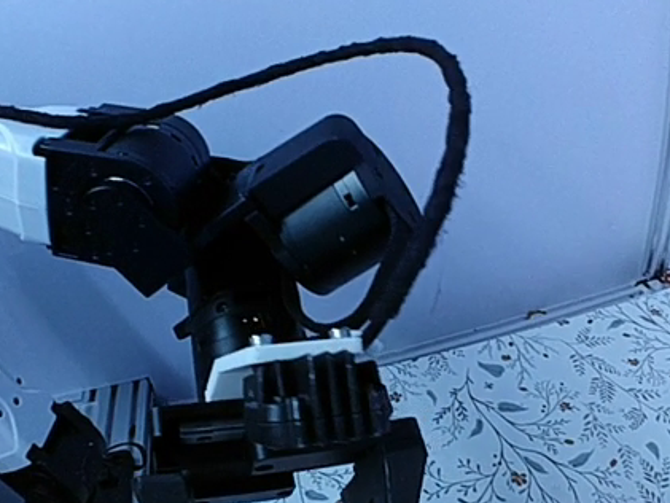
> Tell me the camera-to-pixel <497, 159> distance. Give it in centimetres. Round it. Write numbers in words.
fifty-nine centimetres
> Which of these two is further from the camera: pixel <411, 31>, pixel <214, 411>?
pixel <411, 31>
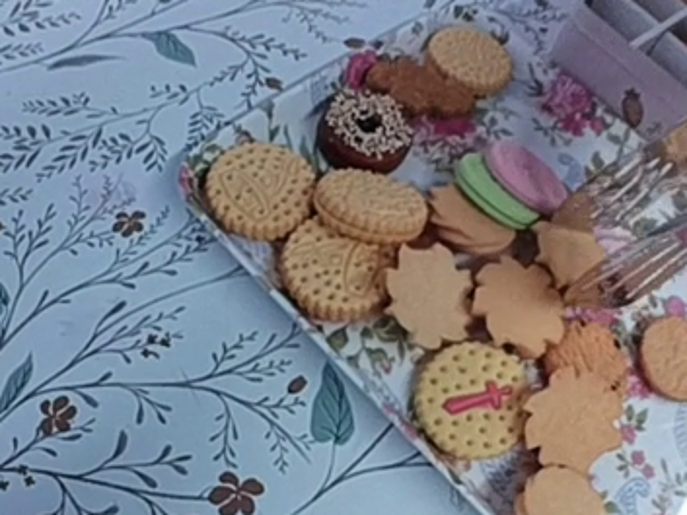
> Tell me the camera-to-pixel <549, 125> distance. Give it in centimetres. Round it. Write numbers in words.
thirty-four centimetres
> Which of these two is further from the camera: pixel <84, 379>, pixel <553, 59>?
pixel <553, 59>
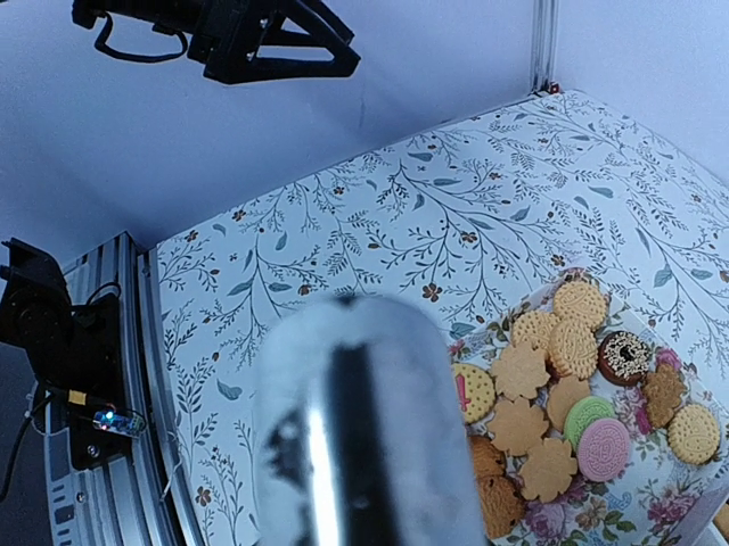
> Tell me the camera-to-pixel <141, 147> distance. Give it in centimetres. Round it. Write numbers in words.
forty-one centimetres
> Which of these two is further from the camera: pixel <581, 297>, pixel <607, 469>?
pixel <581, 297>
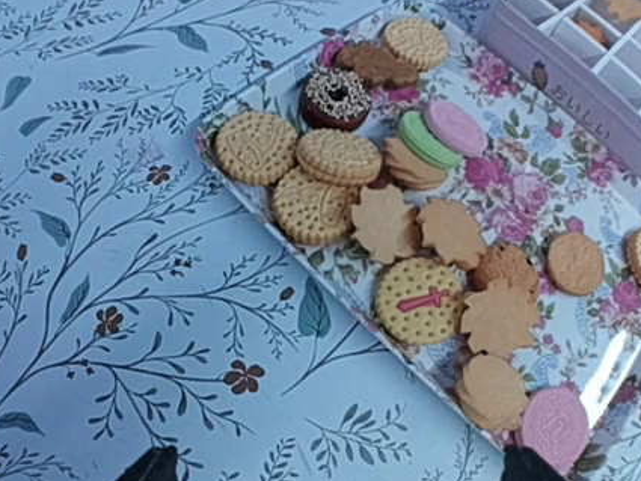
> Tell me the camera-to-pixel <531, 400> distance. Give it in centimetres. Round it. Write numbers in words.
twenty-five centimetres
